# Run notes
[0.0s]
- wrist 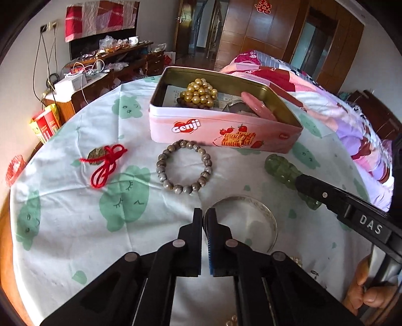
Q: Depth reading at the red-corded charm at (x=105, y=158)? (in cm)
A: 12.7 centimeters
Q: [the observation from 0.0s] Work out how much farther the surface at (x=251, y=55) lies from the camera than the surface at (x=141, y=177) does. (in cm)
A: 84.6 centimeters
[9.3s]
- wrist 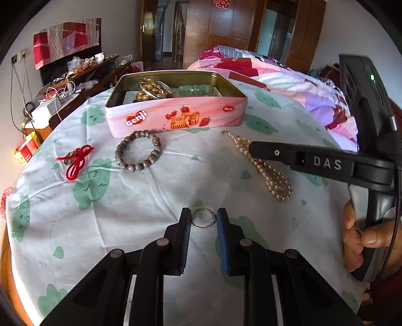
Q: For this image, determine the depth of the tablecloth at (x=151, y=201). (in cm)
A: 13.2 centimeters
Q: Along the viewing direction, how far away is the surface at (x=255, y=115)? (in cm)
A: 25.3 centimeters
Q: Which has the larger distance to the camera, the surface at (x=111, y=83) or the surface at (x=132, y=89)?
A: the surface at (x=111, y=83)
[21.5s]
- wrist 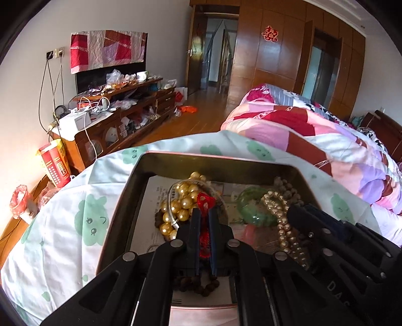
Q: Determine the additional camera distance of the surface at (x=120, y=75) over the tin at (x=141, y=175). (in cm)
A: 78.5 centimeters
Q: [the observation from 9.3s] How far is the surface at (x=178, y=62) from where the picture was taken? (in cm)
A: 291.6 centimeters
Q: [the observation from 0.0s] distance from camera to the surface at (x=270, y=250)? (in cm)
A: 11.6 centimeters
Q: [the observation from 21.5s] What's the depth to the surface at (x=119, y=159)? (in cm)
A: 20.8 centimeters
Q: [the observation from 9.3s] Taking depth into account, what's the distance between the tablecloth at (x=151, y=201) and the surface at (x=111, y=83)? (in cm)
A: 173.1 centimeters
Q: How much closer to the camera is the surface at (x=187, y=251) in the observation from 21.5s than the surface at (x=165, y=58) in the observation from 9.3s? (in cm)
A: 305.0 centimeters
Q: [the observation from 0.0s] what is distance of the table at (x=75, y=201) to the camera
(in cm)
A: 10.5 centimeters
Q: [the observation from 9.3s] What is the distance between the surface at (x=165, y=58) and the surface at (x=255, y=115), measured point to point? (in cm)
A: 422.5 centimeters
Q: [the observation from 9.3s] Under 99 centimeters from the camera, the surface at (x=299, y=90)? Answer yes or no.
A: yes
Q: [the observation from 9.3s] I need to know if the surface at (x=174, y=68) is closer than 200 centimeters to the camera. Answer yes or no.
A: no
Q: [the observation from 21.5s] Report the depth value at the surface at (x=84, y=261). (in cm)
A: 10.1 centimeters
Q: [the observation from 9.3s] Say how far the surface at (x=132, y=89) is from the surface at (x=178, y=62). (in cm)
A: 364.9 centimeters
